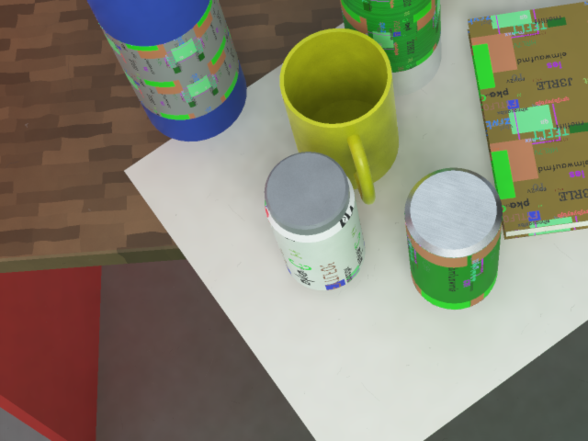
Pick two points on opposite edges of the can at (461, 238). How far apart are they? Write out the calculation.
Actual span ≈ 6.2 cm
Opposite edges: (407, 238), (500, 238)
Span in the image = 500 - 407 = 93 px
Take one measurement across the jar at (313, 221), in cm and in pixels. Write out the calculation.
Actual span ≈ 6.1 cm
Opposite edges: (274, 235), (357, 207)
Span in the image = √((357 - 274)² + (235 - 207)²) = 88 px
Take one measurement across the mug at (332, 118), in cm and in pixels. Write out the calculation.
Actual span ≈ 7.9 cm
Opposite edges: (290, 123), (395, 111)
Span in the image = √((395 - 290)² + (123 - 111)²) = 106 px
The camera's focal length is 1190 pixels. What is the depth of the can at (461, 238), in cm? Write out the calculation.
Distance = focal length · actual span / span in the image = 1190 · 6.2 / 93 = 79.3 cm
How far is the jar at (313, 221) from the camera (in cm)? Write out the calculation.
Distance = focal length · actual span / span in the image = 1190 · 6.1 / 88 = 82.5 cm
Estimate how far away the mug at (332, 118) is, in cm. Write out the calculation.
Distance = focal length · actual span / span in the image = 1190 · 7.9 / 106 = 88.7 cm
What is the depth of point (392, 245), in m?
0.932
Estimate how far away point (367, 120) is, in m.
0.857
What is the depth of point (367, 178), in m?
0.865
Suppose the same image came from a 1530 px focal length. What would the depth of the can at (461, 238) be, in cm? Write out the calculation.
Distance = focal length · actual span / span in the image = 1530 · 6.2 / 93 = 102.0 cm
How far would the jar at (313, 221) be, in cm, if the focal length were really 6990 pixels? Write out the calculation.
Distance = focal length · actual span / span in the image = 6990 · 6.1 / 88 = 484.5 cm
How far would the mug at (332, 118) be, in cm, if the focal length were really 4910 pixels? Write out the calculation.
Distance = focal length · actual span / span in the image = 4910 · 7.9 / 106 = 365.9 cm
